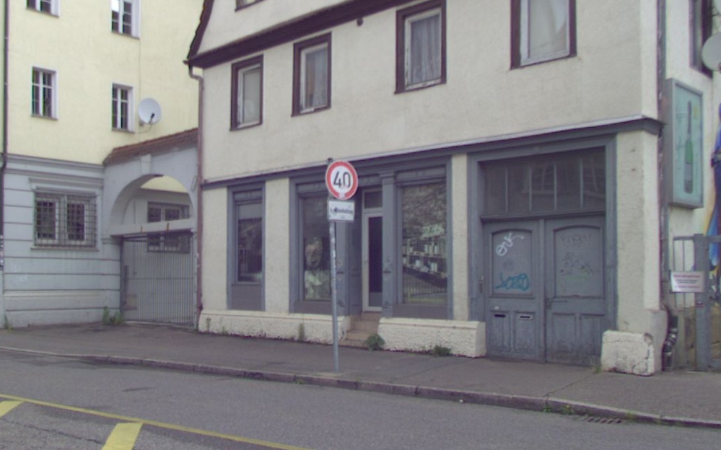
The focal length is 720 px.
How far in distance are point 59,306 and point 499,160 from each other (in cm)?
1251

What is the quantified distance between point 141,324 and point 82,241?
9.41ft

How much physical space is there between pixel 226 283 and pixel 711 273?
9626mm

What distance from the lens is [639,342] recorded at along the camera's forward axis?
11.1 metres

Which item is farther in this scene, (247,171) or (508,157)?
(247,171)

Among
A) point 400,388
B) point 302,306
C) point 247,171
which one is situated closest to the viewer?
point 400,388

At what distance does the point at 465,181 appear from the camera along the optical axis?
43.1 ft

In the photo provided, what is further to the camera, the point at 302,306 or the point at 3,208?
the point at 3,208

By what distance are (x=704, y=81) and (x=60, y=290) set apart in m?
15.6

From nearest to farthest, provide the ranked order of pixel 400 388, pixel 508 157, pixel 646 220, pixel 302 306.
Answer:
pixel 400 388 < pixel 646 220 < pixel 508 157 < pixel 302 306

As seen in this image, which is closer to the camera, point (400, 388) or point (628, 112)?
point (400, 388)

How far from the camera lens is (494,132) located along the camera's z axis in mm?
12832

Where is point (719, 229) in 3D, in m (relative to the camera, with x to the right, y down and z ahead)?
(6.14, 0.12, 13.81)

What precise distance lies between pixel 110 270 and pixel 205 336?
506cm

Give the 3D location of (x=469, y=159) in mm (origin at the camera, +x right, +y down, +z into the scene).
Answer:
(1828, -1082, 13073)

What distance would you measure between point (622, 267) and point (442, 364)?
2.99m

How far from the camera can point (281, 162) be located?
1577cm

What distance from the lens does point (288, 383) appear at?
34.6 feet

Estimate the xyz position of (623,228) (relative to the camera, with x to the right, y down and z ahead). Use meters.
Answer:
(3.82, 0.07, 11.53)

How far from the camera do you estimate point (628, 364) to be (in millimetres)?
11114

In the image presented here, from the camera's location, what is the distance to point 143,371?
11.7 metres

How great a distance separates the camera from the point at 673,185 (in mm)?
11932

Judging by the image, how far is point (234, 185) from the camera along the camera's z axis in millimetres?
16625
